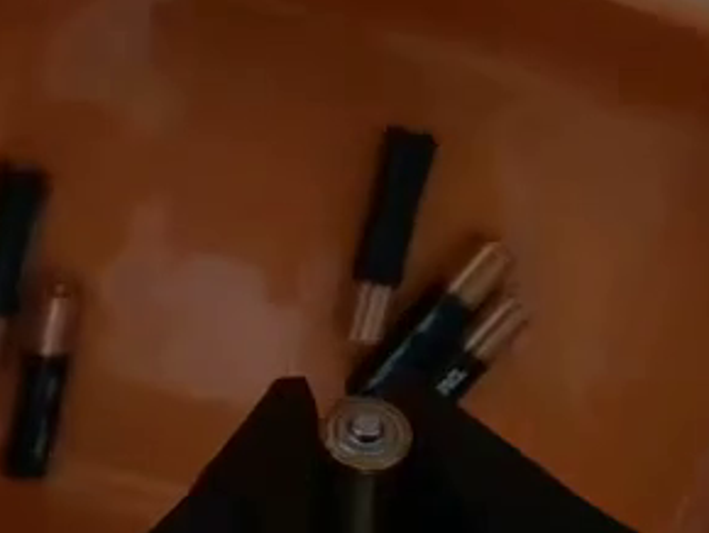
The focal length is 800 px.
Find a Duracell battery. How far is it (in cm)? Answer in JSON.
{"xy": [47, 355], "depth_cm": 16.8}
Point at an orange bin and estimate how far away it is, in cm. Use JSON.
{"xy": [111, 6], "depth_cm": 15.1}
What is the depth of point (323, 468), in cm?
8.6
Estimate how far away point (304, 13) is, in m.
0.153
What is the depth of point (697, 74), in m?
0.154
